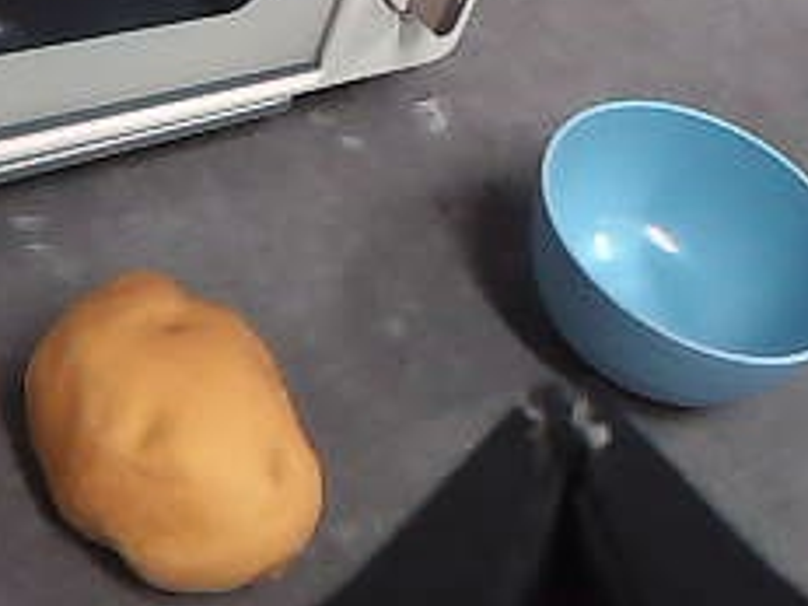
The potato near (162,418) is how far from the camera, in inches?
approx. 16.0 in
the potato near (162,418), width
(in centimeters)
approx. 6.5 cm
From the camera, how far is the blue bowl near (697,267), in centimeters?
approx. 58.9 cm
